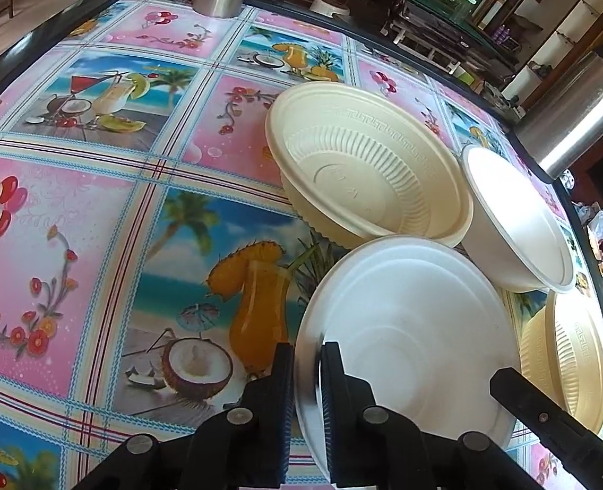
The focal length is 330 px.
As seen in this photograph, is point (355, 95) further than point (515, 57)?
No

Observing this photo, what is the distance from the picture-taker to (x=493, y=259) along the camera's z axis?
211mm

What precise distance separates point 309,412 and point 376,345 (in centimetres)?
6.0

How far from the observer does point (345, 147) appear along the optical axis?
0.253m

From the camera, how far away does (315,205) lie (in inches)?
6.17

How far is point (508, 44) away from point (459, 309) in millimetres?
3813

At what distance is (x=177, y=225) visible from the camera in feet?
0.571

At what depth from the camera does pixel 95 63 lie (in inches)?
8.77

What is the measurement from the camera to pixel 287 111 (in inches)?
7.51

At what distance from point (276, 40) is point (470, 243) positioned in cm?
31.9

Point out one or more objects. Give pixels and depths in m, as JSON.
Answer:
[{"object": "cream ribbed bowl", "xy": [370, 174], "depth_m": 0.254}, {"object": "white plate", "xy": [407, 323], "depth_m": 0.161}, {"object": "tablecloth", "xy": [57, 238], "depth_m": 0.143}, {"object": "white bowl", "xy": [518, 222], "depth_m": 0.278}]

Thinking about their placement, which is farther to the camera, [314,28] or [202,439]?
[314,28]

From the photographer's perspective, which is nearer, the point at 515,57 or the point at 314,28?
the point at 314,28

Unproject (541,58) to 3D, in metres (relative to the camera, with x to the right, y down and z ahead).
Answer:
(2.243, -1.827, 2.090)

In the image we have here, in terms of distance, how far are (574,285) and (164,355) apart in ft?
0.974

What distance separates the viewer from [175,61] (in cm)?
25.7

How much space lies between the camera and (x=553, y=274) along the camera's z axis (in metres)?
0.226

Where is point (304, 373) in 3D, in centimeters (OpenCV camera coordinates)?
(0.1, 4.6, 11.2)
